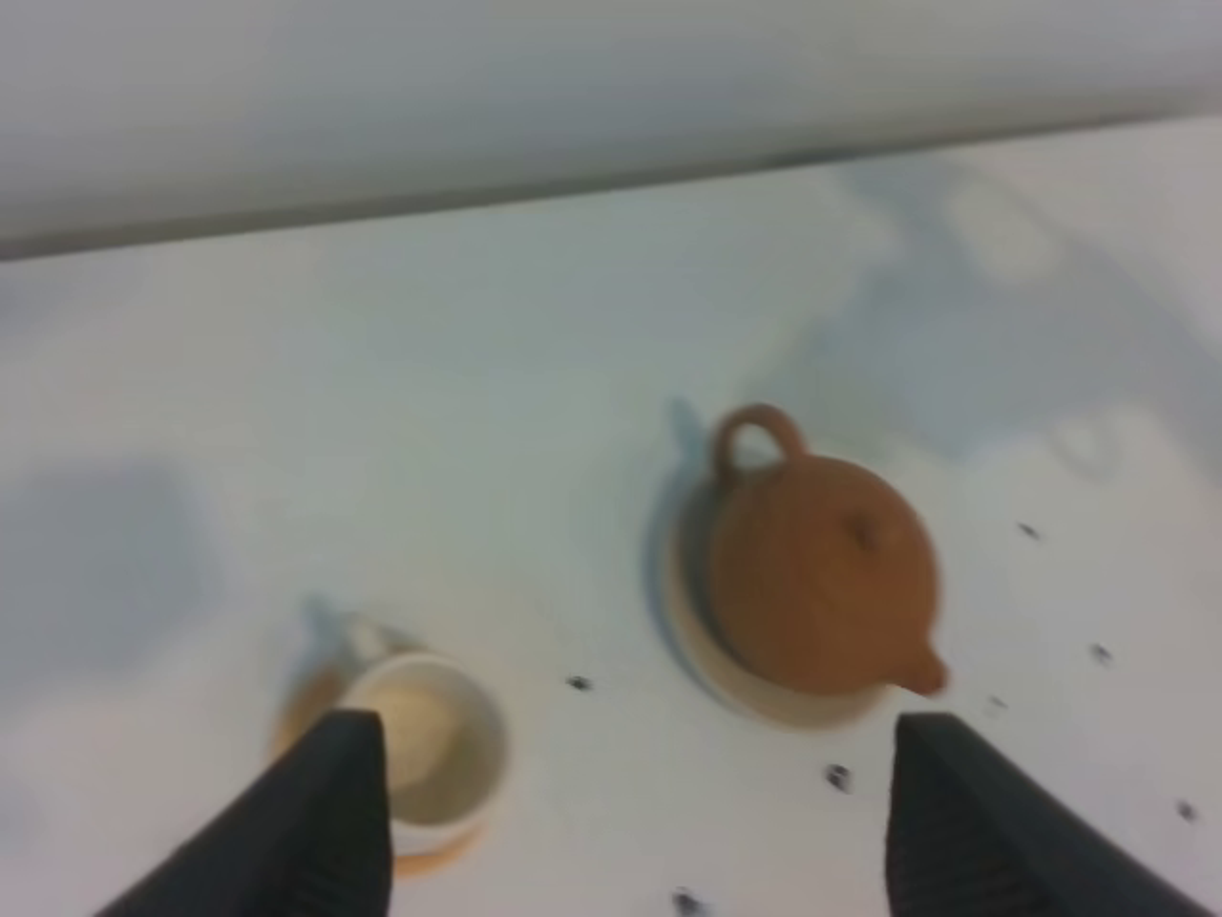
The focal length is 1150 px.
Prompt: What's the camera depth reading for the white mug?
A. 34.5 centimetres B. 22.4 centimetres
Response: A

